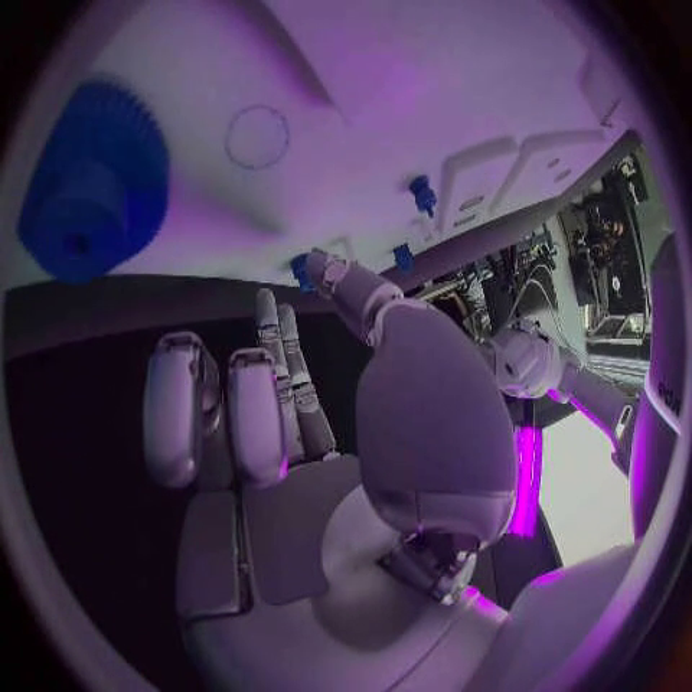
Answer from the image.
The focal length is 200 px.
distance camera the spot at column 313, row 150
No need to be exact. 67 mm
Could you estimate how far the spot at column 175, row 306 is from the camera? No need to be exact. 137 mm
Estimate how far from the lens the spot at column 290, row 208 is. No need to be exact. 96 mm
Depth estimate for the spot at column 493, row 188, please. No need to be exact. 121 mm
